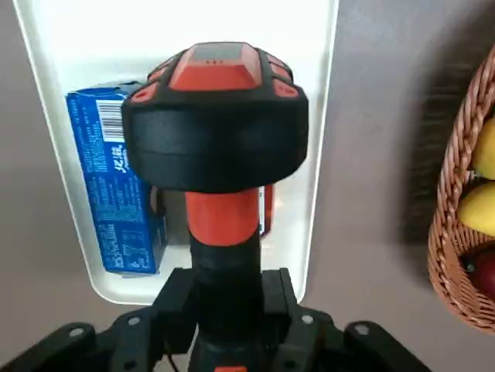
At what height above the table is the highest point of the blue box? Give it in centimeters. 5.9 cm
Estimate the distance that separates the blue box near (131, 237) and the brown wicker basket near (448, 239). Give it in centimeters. 29.5 cm
